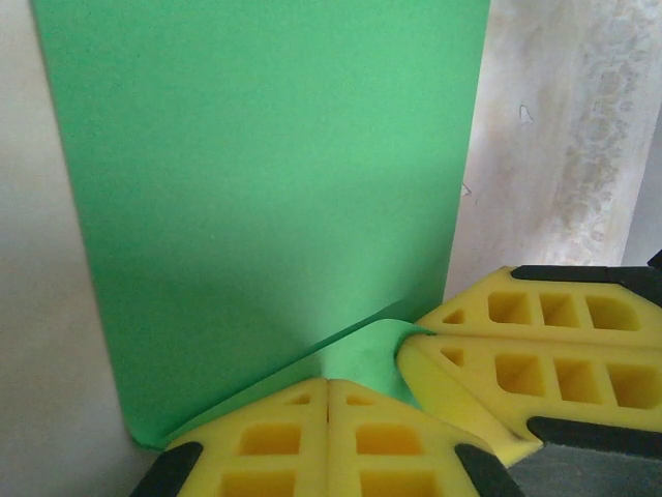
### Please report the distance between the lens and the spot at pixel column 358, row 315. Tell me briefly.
About 10.0 cm from the camera.

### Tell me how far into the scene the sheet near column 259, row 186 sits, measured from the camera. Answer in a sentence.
That's 6.9 cm.

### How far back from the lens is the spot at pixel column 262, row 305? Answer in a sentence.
The camera is 7.6 cm from the spot at pixel column 262, row 305.

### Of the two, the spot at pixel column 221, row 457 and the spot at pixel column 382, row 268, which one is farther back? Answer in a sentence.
The farther one is the spot at pixel column 382, row 268.

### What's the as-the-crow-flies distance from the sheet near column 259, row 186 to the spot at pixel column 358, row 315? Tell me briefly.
Just about 4.5 cm.

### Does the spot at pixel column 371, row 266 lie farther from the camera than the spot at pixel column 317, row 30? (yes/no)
Yes.

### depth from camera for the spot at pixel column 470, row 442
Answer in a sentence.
I'd estimate 6.5 cm.

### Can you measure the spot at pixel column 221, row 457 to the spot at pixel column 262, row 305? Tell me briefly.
approx 2.6 cm

